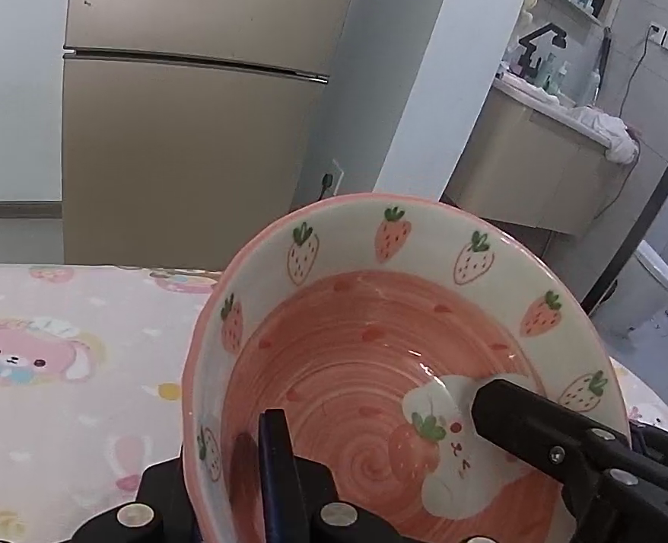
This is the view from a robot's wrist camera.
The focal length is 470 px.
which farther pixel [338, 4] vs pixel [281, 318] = Pixel [338, 4]
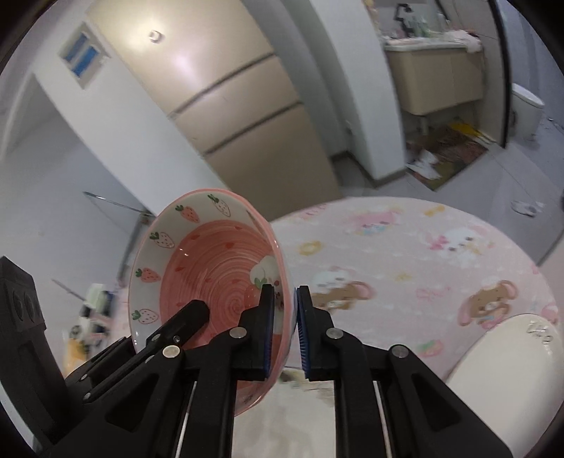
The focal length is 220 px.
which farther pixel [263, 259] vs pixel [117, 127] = Pixel [117, 127]
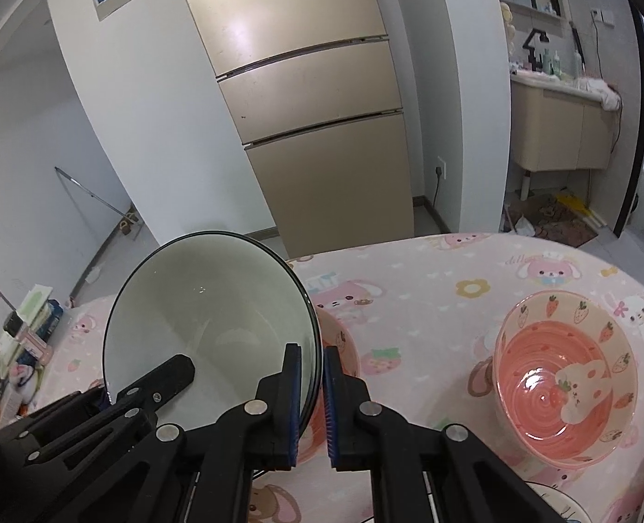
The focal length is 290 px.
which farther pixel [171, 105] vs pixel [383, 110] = Pixel [171, 105]
